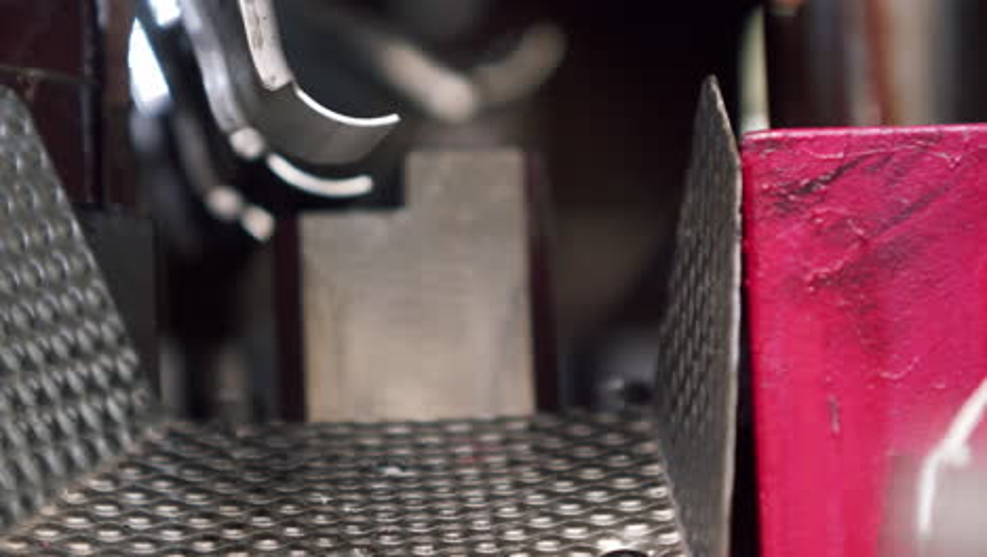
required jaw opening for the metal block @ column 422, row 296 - 4.2 inches
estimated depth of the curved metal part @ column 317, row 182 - 28.1 inches
